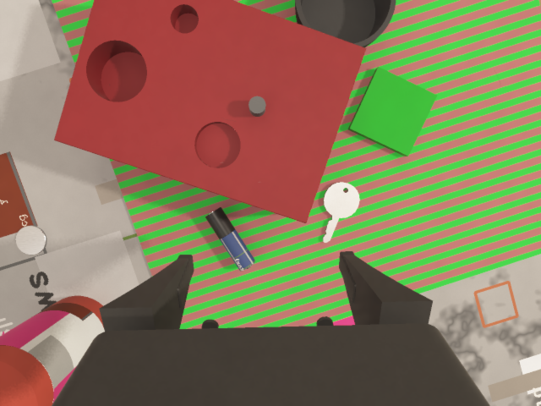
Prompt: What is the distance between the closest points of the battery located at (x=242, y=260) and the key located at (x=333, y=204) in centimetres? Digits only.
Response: 6

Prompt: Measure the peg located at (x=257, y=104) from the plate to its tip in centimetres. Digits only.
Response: 1

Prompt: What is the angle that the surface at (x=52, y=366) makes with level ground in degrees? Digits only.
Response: 90

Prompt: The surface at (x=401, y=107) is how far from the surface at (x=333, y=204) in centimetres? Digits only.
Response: 9

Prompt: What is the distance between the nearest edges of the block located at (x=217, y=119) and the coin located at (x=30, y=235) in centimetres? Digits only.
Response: 8

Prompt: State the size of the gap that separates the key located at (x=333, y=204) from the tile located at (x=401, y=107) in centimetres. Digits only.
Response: 4

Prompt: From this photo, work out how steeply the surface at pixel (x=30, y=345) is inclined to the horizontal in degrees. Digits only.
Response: 90

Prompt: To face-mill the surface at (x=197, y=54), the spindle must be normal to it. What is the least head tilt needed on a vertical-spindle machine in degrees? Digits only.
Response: 0

